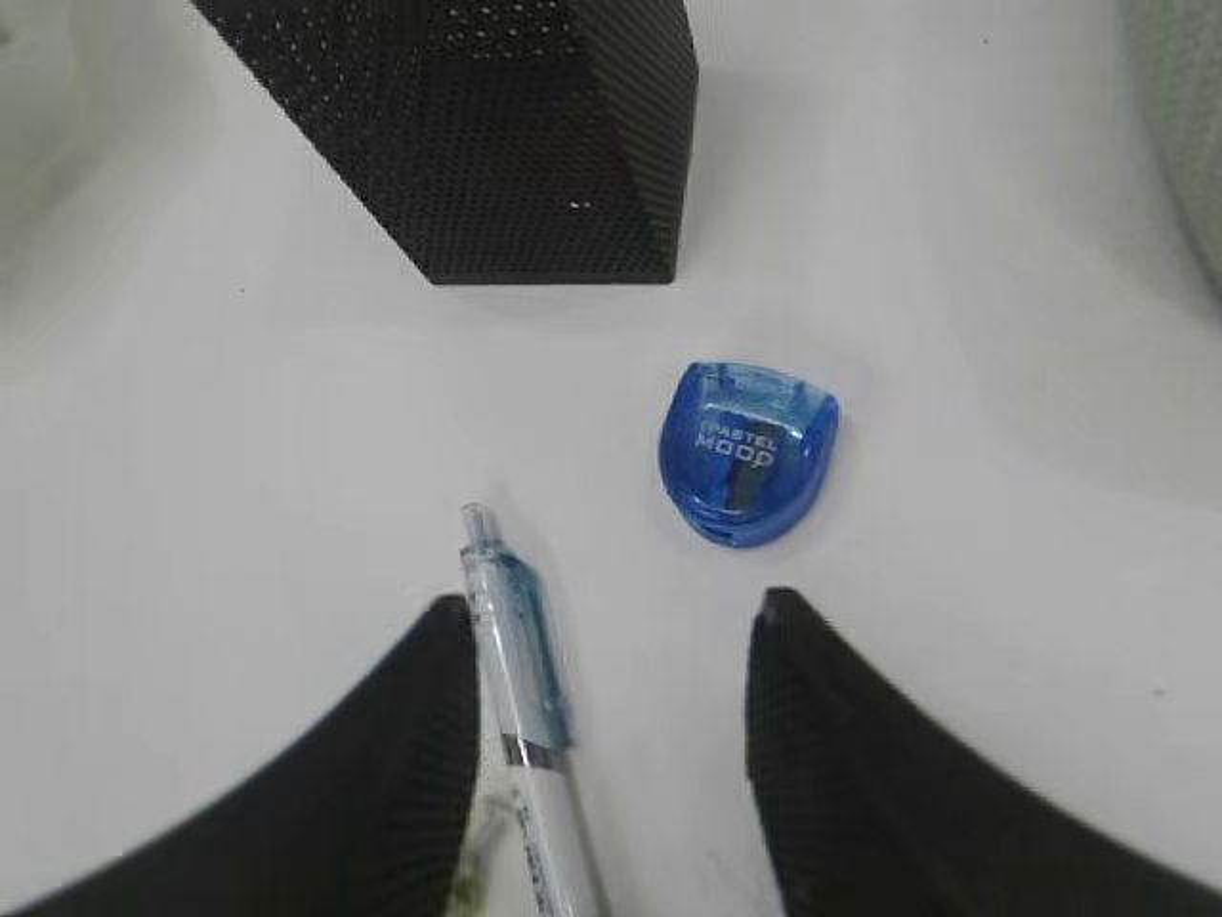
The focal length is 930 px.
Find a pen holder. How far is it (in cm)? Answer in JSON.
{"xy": [499, 115], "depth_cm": 19.3}
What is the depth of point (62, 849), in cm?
23.6
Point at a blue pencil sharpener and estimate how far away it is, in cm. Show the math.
Position in the image: (749, 453)
Edge pixels: (713, 542), (771, 370)
Apparent span = sqrt((771 - 713)^2 + (542 - 370)^2) = 182 px
True span ≈ 4.2 cm
Distance from the camera = focal length * true span / apparent span = 930 * 4.2 / 182 = 21.5 cm
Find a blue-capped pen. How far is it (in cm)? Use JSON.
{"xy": [520, 652], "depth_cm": 21.3}
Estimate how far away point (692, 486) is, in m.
0.208
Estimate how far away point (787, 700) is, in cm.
9.9
